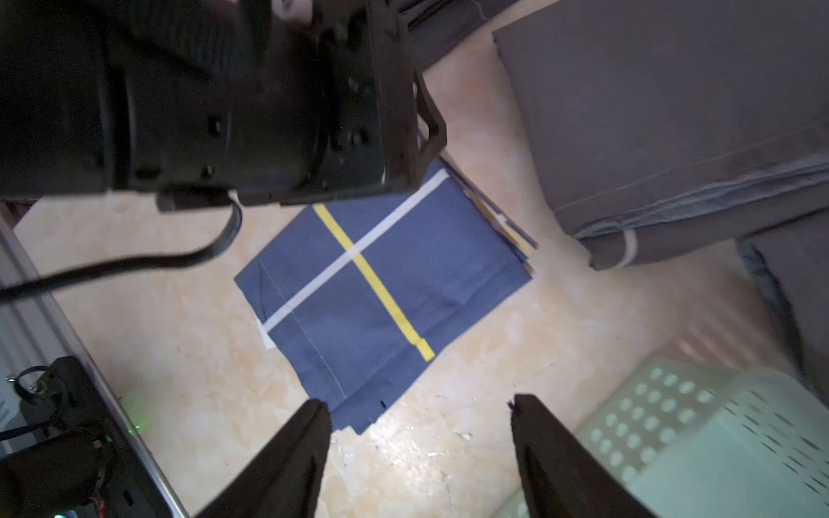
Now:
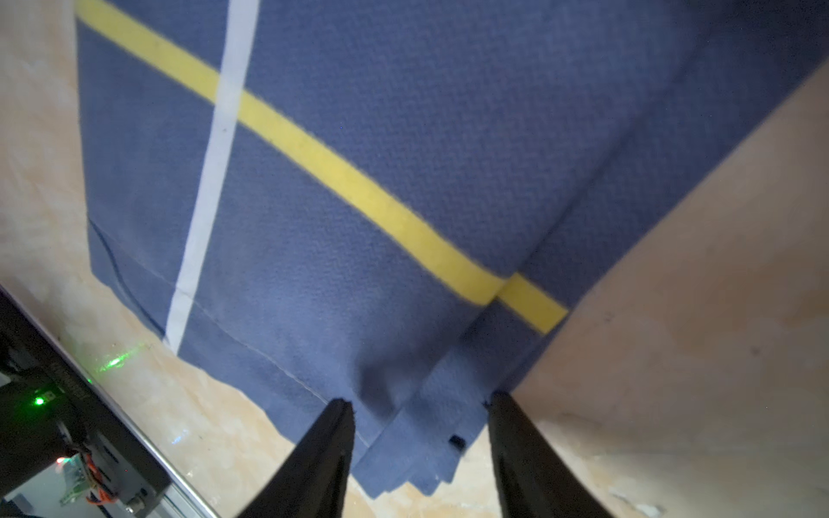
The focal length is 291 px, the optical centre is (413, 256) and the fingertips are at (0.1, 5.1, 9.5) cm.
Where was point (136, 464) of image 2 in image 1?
[151, 502]
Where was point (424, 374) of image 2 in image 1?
[381, 367]
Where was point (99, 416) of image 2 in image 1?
[131, 463]
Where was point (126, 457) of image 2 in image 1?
[145, 496]
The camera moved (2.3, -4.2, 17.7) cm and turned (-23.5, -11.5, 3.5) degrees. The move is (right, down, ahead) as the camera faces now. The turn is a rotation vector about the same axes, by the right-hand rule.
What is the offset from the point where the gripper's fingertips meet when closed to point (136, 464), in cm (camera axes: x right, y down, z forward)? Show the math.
Match in image 1: (151, 502)
Lens distortion: small
With the camera's turn undone = (151, 502) rotated by (23.5, 11.5, -3.5) degrees = (286, 336)
Shift in x = 286 - 136 = 150 px
Pixels from centre = 286 - 413 = -127 px
Depth = (focal length × move right - pixels from centre × move ahead) / shift = (291 × 2.3 - (-127) × 17.7) / 150 = (669.3 - (-2247.9)) / 150 = 2917.2 / 150 = 19.4 cm
Right of the camera ≈ -18.6 cm
Down from the camera ≈ 13.0 cm
From the fingertips = (right, down, depth) - fingertips = (-18.6, 13.0, 19.4) - (0.1, 5.1, 9.5) = (-18.7, 7.9, 9.9) cm
Is that point where the fingertips would close? no
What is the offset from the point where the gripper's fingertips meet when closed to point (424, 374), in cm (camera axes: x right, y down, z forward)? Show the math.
Match in image 1: (381, 367)
Lens distortion: small, but non-square pixels can throw off triangulation
Estimated depth ≈ 9.4 cm
Right of the camera ≈ 0.3 cm
Down from the camera ≈ 3.5 cm
From the fingertips = (right, down, depth) - fingertips = (0.3, 3.5, 9.4) - (0.1, 5.1, 9.5) = (0.2, -1.6, -0.1) cm
Is that point where the fingertips would close? maybe
